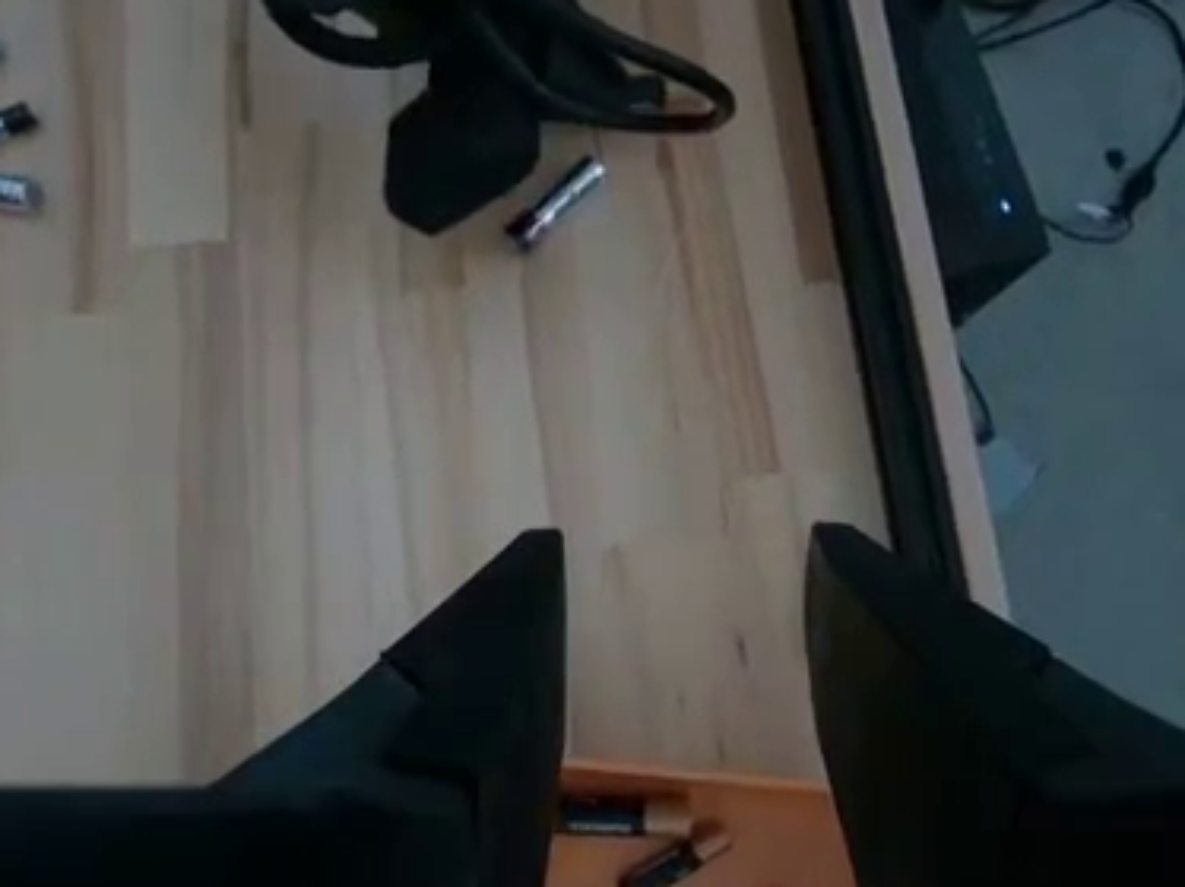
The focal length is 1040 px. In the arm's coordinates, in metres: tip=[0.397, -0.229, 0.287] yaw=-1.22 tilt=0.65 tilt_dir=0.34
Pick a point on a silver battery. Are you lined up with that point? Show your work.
Silver battery: pixel (530, 226)
Spot straight below the gripper: (582, 661)
Error right in the image ≈ -0.022 m
Error up in the image ≈ 0.173 m
Image right, in the arm's axes = (cos(yaw), sin(yaw)) = (cos(-1.22), sin(-1.22)) = (0.344, -0.939)
Image up, in the arm's axes = (-sin(yaw), cos(yaw)) = (0.939, 0.344)
Move = error right × image right + error up × image up = -0.022 × (0.344, -0.939) + 0.173 × (0.939, 0.344) = (0.155, 0.080) m
Target = tip + move = (0.397, -0.229) + (0.155, 0.080) = (0.552, -0.149) m
Distance to move = √(0.155² + 0.080²) = 0.174 m
Lined up (within 0.02 m)? 0.174 ≥ 0.02, so no
